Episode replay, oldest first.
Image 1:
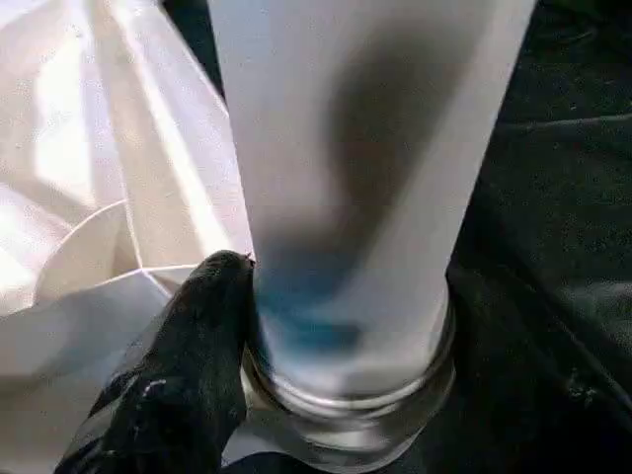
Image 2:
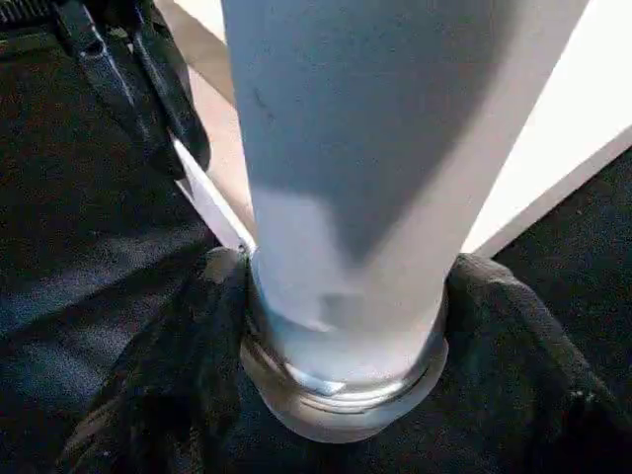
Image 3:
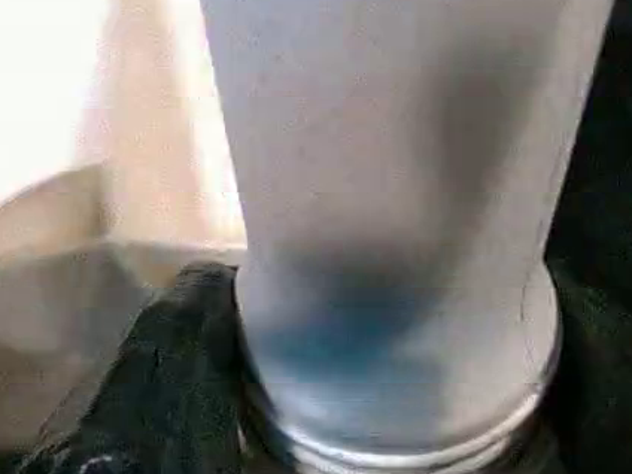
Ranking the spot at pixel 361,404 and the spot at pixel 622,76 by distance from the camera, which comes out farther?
The spot at pixel 622,76
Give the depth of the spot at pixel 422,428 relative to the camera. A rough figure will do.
~75 millimeters
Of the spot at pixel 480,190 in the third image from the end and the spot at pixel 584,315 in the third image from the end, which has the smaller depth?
The spot at pixel 584,315 in the third image from the end
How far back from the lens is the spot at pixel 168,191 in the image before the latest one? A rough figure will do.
~211 millimeters
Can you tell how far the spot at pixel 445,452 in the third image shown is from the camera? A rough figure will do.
~75 millimeters
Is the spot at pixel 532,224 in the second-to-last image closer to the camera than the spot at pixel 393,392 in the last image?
No
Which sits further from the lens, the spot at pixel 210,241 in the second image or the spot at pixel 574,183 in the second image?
The spot at pixel 574,183 in the second image
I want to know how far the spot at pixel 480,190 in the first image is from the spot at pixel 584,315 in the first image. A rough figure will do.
~92 millimeters
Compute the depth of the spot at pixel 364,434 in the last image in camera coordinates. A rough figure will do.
~77 millimeters
